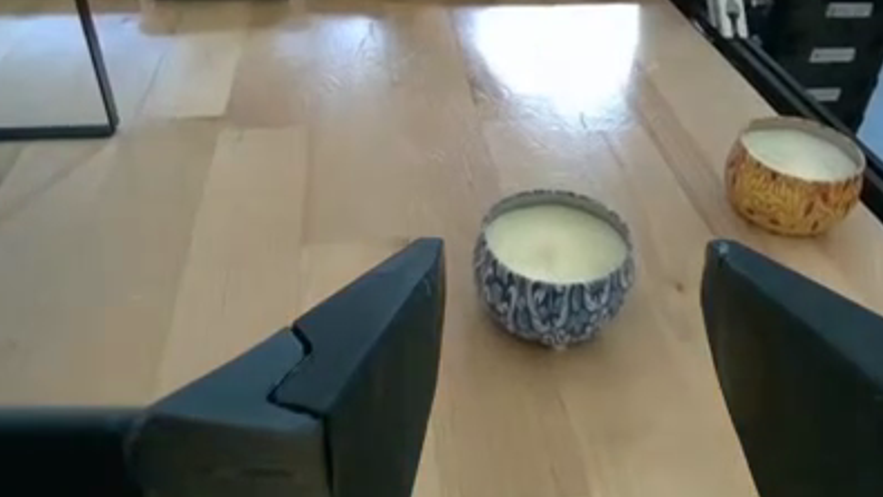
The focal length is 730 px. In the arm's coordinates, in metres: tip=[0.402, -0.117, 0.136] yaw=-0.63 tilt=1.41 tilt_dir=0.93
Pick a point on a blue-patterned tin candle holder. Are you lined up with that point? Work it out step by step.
Blue-patterned tin candle holder: pixel (555, 269)
Spot straight below the gripper: below the image
Gap right in the image ≈ 0.016 m
Gap up in the image ≈ 0.127 m
Image right, in the arm's axes = (cos(yaw), sin(yaw)) = (cos(-0.63), sin(-0.63)) = (0.808, -0.589)
Image up, in the arm's axes = (-sin(yaw), cos(yaw)) = (0.589, 0.808)
Move = gap right * image right + gap up * image up = 0.016 * (0.808, -0.589) + 0.127 * (0.589, 0.808) = (0.088, 0.093) m
Goal = tip + move = (0.402, -0.117) + (0.088, 0.093) = (0.490, -0.024) m
Distance to move = sqrt(0.088^2 + 0.093^2) = 0.128 m
Lined up (within 0.02 m)? 0.128 >= 0.02, so no
